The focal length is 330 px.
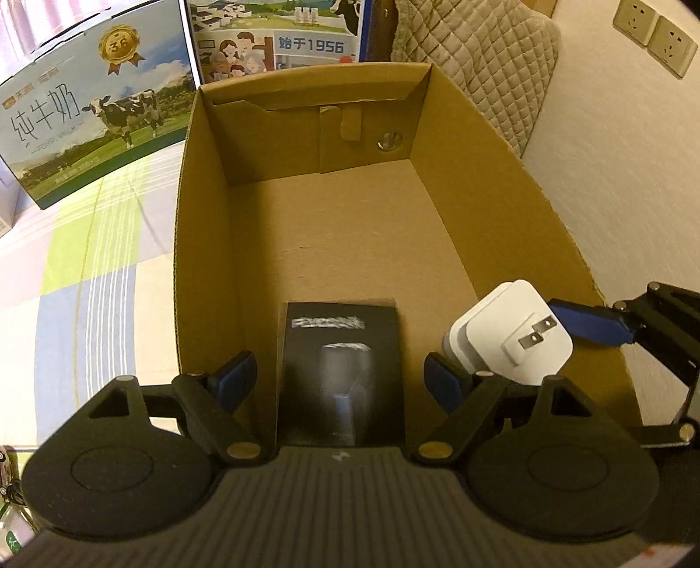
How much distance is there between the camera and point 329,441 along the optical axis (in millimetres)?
186

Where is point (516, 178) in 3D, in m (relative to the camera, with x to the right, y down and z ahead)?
(0.123, -0.070, 0.197)

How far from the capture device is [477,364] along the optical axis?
0.149m

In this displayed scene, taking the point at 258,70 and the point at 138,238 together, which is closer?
the point at 138,238

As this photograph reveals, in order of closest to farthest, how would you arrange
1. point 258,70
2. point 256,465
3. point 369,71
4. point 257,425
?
point 256,465, point 257,425, point 369,71, point 258,70

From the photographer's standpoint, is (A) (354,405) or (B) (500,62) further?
(B) (500,62)

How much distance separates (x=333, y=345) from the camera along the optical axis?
214 millimetres

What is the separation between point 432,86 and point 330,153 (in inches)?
4.99

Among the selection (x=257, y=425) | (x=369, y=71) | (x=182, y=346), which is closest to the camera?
(x=182, y=346)

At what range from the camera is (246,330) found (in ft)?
0.852

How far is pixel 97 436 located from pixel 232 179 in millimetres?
310

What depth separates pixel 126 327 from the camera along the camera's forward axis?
256 mm

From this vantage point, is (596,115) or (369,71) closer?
(369,71)

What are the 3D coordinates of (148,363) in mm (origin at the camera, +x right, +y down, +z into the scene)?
(-167, 74, 243)

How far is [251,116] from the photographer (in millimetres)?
259

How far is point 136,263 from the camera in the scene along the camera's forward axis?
28.6cm

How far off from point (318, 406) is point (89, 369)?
0.742 feet

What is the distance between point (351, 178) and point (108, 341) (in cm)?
30.2

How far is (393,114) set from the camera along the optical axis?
11.64 inches

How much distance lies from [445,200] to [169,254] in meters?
0.280

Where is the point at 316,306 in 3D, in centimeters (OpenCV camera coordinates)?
(-1.7, 1.9, 22.6)

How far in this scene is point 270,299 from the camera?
27.4cm

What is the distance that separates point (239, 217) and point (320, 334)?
0.163 metres
